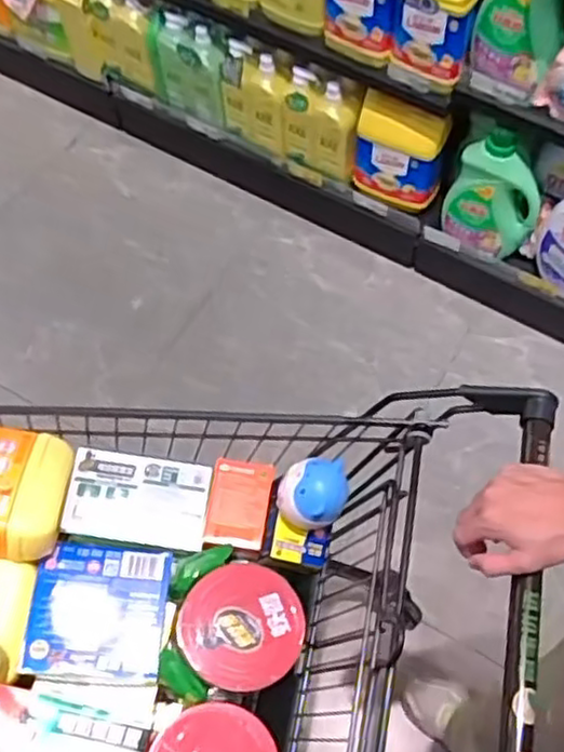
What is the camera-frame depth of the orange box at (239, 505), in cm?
85.9
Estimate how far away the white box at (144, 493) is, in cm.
84.1
